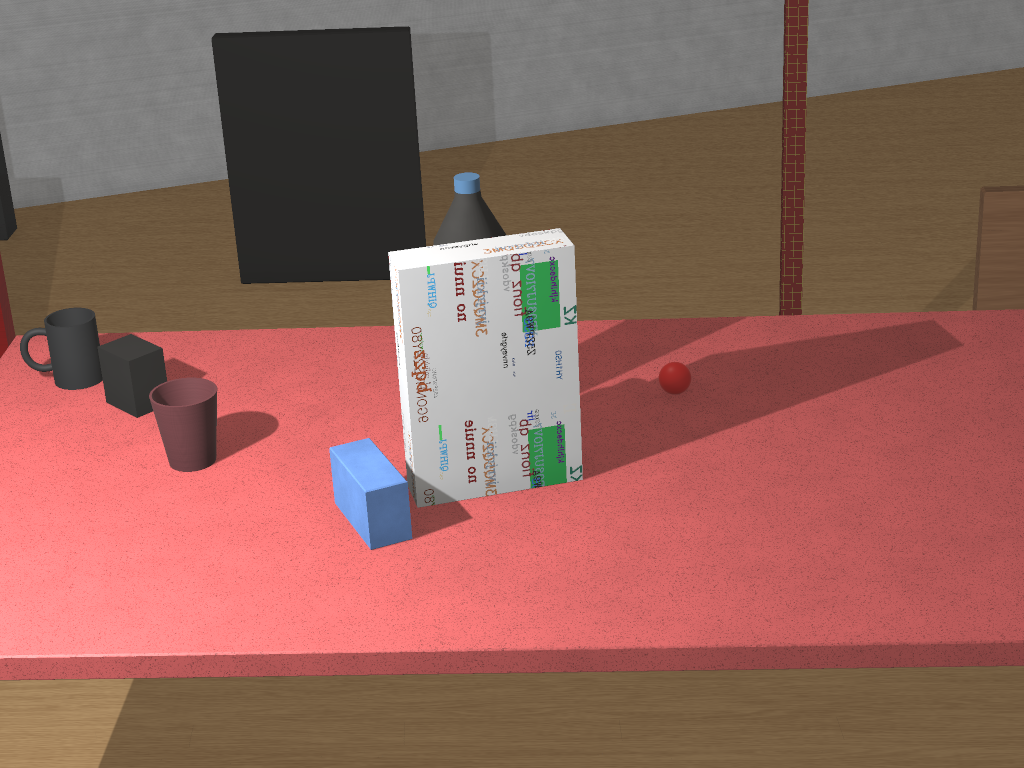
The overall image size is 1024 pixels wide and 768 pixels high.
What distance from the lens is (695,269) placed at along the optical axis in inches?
185.62

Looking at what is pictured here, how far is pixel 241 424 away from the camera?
226.4cm

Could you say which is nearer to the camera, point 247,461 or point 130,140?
point 247,461

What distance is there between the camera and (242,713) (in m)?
3.05

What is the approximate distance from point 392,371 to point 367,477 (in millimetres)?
430

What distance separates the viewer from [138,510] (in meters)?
2.08

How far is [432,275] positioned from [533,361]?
0.16 meters

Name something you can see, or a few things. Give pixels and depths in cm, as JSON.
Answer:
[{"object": "cup", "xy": [187, 422], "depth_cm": 211.9}, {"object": "mug", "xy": [68, 348], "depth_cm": 235.3}]

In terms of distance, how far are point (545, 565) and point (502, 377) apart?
22.0cm

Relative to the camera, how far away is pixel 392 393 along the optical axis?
232.3 cm

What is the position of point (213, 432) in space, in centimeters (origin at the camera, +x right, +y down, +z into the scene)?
(-35.2, 5.7, 215.3)

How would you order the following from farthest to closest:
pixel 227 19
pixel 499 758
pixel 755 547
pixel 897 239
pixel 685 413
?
pixel 227 19, pixel 897 239, pixel 499 758, pixel 685 413, pixel 755 547

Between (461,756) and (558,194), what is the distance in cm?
263.0

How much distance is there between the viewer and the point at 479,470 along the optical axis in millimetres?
2052

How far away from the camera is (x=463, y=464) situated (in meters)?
2.04

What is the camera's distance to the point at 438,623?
1.84 m

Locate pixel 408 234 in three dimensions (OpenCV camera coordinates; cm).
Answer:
(-26.6, -38.4, 469.0)
